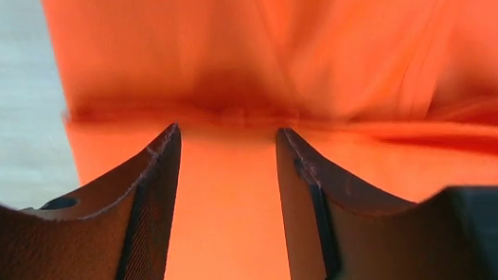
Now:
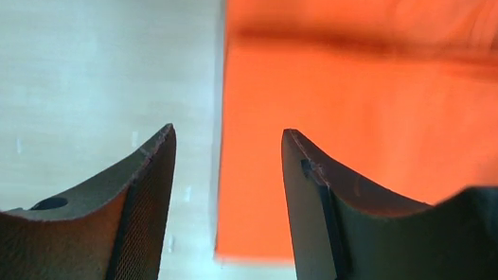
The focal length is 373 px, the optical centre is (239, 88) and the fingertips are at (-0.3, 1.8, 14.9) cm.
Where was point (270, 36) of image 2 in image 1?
[122, 107]
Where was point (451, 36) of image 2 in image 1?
[373, 96]
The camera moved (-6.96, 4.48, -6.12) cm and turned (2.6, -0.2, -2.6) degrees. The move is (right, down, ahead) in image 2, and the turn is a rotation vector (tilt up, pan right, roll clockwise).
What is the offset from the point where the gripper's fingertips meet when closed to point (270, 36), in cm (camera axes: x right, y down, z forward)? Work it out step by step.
Match in image 1: (122, 107)
Lens distortion: small
Without the rotation = (122, 107) rotated by (-2.6, 0.2, 2.6) degrees = (122, 119)
Parallax in x = 122 - 270 = -148 px
Pixels from centre = 122 - 239 = -117 px
Depth = (focal length · move right - pixels from centre · move ahead) / parallax = (373 · (-6.96) - (-117) · (-6.12)) / (-148) = (-2596.08 - 716.04) / (-148) = -3312.12 / (-148) = 22.4 cm
Right of the camera = (x - centre x) · depth / focal length = (270 - 239) · 22.4 / 373 = 1.9 cm
Down from the camera = (y - centre y) · depth / focal length = (36 - 88) · 22.4 / 373 = -3.1 cm
Offset = (right, down, depth) - fingertips = (1.9, -3.1, 22.4) - (-0.3, 1.8, 14.9) = (2.2, -4.9, 7.5) cm
If I closed now, would that point be between the fingertips? no
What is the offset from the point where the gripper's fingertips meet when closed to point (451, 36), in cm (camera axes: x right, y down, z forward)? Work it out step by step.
Match in image 1: (373, 96)
Lens distortion: small
Without the rotation = (373, 96) rotated by (-2.6, 0.2, 2.6) degrees = (374, 119)
Parallax in y = 119 - 36 = 83 px
Pixels from centre = 119 - 88 = 31 px
Depth = (focal length · move down - pixels from centre · move ahead) / parallax = (373 · 4.48 - 31 · (-6.12)) / 83 = (1671.04 - (-189.72)) / 83 = 1860.76 / 83 = 22.4 cm
Right of the camera ≈ 12.9 cm
Down from the camera ≈ -3.1 cm
Offset = (right, down, depth) - fingertips = (12.9, -3.1, 22.4) - (-0.3, 1.8, 14.9) = (13.2, -4.9, 7.5) cm
If I closed now, would that point be between the fingertips? no
